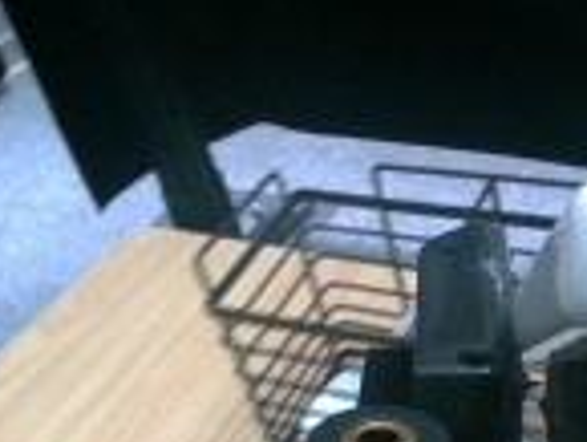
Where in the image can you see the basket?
[333,281]

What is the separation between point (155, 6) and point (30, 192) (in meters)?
0.737

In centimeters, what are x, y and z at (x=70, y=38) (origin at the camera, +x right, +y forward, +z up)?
(-34.4, 149.6, 28.8)

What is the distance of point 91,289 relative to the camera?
0.617 metres

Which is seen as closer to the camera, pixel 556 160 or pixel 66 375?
pixel 66 375

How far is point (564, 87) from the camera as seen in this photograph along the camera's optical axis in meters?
1.308

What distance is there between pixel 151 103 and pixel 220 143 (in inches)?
10.37

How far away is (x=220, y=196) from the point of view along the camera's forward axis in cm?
170.9

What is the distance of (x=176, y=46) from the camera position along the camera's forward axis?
1.567m

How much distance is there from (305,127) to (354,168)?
231 mm

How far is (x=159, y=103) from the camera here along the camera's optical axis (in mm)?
1559

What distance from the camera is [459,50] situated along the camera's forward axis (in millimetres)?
1376

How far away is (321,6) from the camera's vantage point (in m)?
1.482

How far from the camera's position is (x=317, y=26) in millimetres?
1511

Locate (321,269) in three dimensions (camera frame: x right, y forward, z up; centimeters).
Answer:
(2.0, 57.3, -3.2)

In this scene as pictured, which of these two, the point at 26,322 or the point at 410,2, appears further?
the point at 26,322

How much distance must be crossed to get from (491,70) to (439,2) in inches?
5.22

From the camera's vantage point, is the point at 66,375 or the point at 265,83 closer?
the point at 66,375
